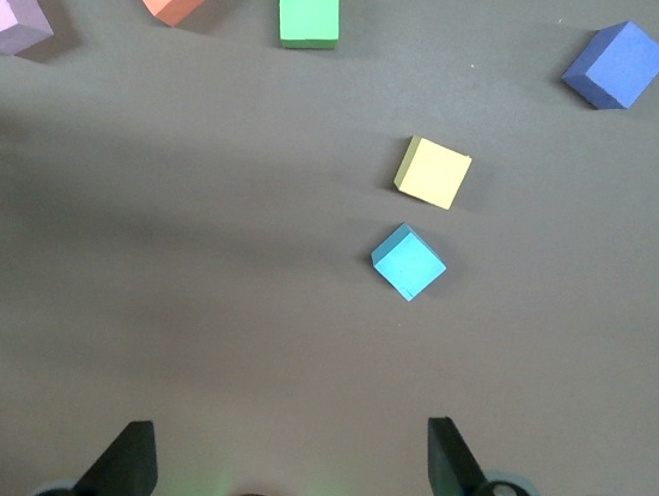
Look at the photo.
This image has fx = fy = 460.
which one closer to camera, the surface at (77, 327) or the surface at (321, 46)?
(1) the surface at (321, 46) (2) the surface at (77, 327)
1
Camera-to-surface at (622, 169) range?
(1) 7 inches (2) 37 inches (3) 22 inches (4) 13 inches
3
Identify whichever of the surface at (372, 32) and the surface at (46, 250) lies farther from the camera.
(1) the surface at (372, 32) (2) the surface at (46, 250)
2
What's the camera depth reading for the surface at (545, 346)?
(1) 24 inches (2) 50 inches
1
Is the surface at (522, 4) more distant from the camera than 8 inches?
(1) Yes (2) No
1
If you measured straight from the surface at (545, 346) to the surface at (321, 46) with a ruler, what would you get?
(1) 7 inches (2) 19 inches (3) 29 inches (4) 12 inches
2
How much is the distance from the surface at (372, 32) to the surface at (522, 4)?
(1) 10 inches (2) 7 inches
2
